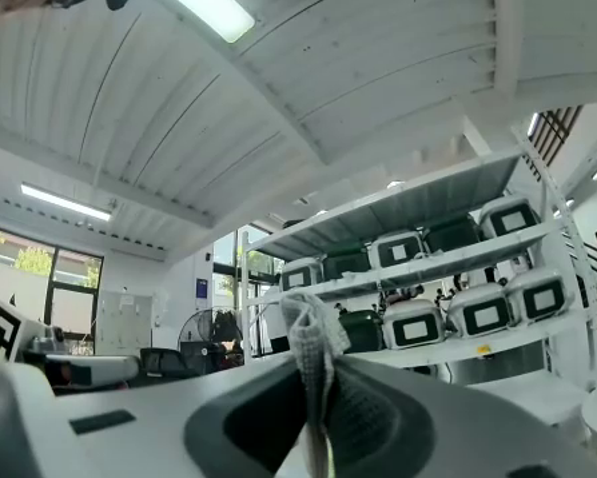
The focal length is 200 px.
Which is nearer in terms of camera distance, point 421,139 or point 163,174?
point 421,139

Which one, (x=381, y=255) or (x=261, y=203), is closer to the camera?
(x=381, y=255)

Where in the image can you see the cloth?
(311, 354)

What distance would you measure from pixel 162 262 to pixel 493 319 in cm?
503.2

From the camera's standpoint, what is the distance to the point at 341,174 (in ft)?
6.60

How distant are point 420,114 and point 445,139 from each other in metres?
0.36

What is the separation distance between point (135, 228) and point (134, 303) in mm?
1314

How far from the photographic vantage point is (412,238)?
1045 millimetres

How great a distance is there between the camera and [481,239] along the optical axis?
0.82 meters

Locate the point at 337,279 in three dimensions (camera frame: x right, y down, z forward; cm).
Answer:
(21.1, 22.2, 106.7)

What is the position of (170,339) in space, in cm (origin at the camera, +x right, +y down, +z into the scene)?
(-243.3, 183.5, 318.7)

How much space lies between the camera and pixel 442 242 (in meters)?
0.92

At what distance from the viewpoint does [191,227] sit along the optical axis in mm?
3327

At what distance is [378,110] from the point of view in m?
1.66

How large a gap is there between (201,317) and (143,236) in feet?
6.58

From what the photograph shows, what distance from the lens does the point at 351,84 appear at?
143.8cm

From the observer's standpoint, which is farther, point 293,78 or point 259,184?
point 259,184

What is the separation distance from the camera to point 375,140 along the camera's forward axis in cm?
182.9
